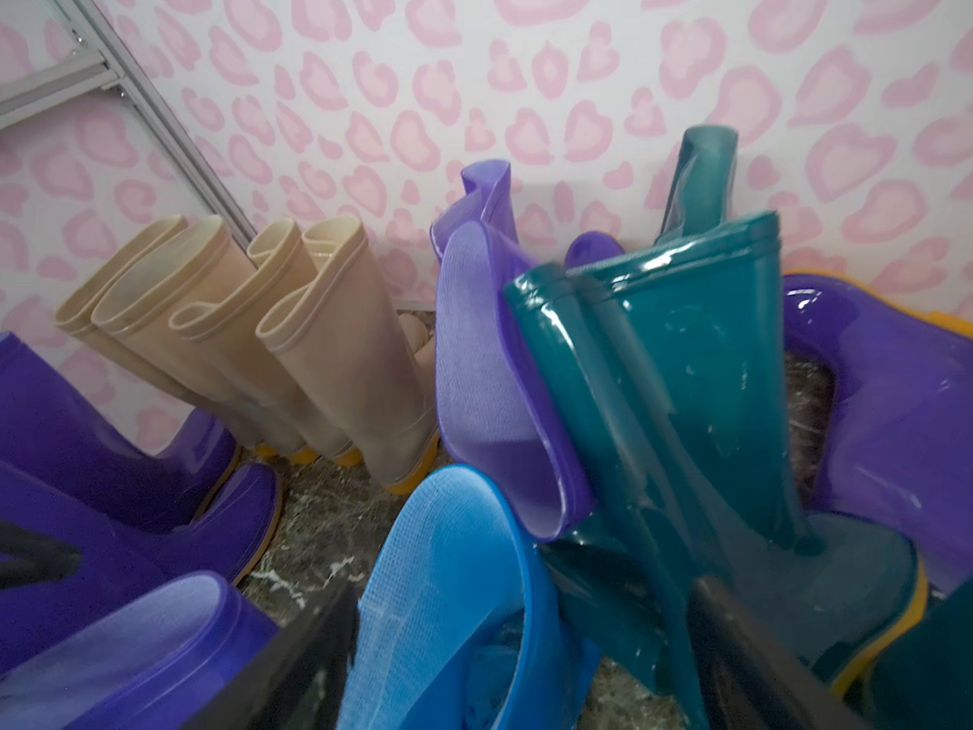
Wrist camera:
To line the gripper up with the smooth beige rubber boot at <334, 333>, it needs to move 15.4 centimeters left.
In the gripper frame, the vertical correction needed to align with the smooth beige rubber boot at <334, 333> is 3.9 centimeters down.
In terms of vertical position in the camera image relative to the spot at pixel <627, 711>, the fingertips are further up.
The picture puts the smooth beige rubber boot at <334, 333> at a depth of 33.6 centimeters.
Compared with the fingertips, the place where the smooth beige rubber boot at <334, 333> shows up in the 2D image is higher.
